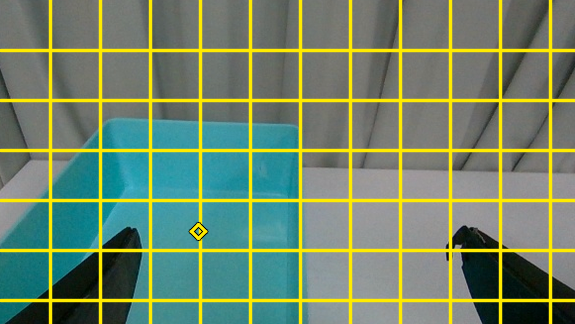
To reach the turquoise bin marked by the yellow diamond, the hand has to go left.
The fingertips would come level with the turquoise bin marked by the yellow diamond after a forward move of 0.275 m.
